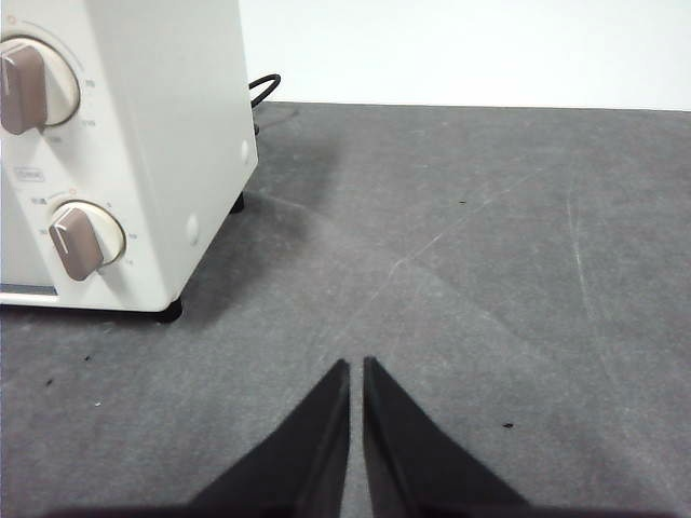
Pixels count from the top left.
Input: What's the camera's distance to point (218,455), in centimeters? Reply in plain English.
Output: It's 22.9 cm away.
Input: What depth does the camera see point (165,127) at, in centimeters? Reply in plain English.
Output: About 25.3 cm.
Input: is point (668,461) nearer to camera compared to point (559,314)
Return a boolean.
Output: True
